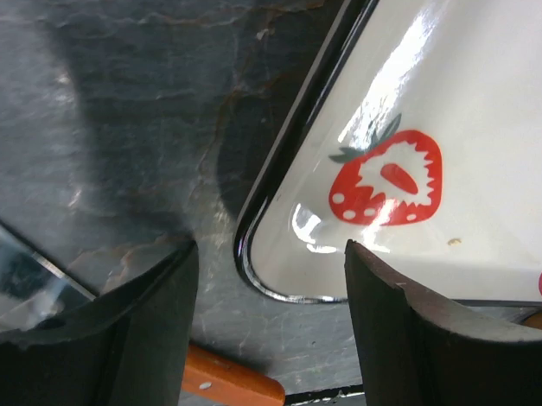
Using depth, how far is point <469, 37> from point <96, 170>?
0.122 metres
Using depth, how far is point <186, 17> from point <509, 95>?
0.114 metres
Using depth, how far is point <315, 381> from point <64, 117>?
0.261 metres
